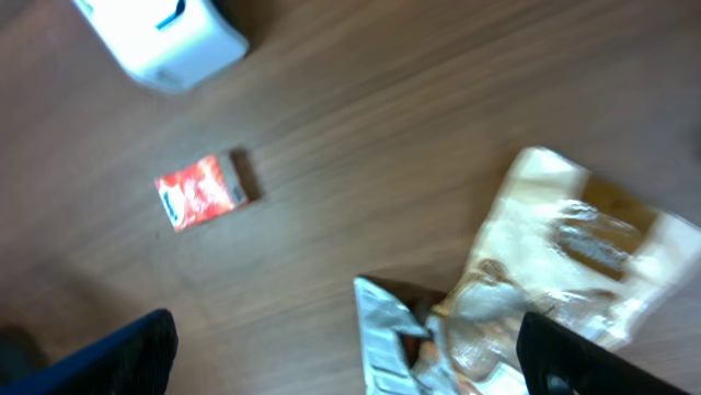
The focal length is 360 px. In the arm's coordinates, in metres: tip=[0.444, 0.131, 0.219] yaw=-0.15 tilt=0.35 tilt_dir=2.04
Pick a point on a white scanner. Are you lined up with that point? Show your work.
White scanner: at (173, 42)
Where the gripper would land: (400, 200)
Offset right in the picture: about -0.166 m
Offset up in the picture: about 0.124 m
Picture right, in the arm's axes = (cos(yaw), sin(yaw)) = (cos(-0.15), sin(-0.15)) = (0.989, -0.149)
Picture up, in the arm's axes = (-sin(yaw), cos(yaw)) = (0.149, 0.989)
Move = offset right * picture right + offset up * picture up = -0.166 * (0.989, -0.149) + 0.124 * (0.149, 0.989) = (-0.146, 0.147) m
New position = tip + move = (0.444, 0.131) + (-0.146, 0.147) = (0.298, 0.278) m
Length of the move = sqrt((-0.146)^2 + 0.147^2) = 0.207 m
Lined up (within 0.02 m)? 0.207 >= 0.02, so no
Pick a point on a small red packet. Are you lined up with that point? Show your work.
Small red packet: at (193, 190)
Where the gripper would land: (400, 200)
Offset right in the picture: about -0.180 m
Offset up in the picture: about 0.007 m
Picture right, in the arm's axes = (cos(yaw), sin(yaw)) = (cos(-0.15), sin(-0.15)) = (0.989, -0.149)
Picture up, in the arm's axes = (-sin(yaw), cos(yaw)) = (0.149, 0.989)
Move = offset right * picture right + offset up * picture up = -0.180 * (0.989, -0.149) + 0.007 * (0.149, 0.989) = (-0.177, 0.034) m
New position = tip + move = (0.444, 0.131) + (-0.177, 0.034) = (0.267, 0.165) m
Length of the move = sqrt((-0.177)^2 + 0.034^2) = 0.180 m
Lined up (within 0.02 m)? 0.180 >= 0.02, so no
